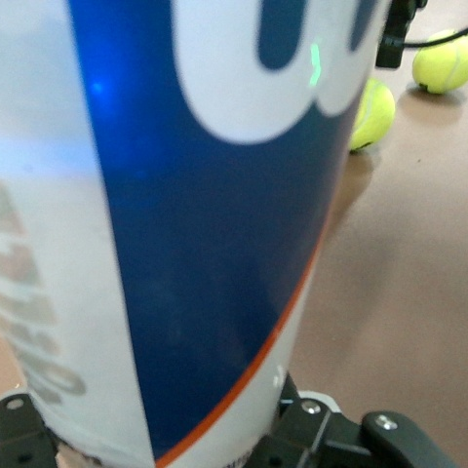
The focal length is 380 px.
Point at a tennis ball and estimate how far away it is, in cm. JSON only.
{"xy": [443, 67], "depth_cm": 42.4}
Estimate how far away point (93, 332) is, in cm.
6.3
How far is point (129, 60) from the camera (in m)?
0.04
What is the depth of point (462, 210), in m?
0.31
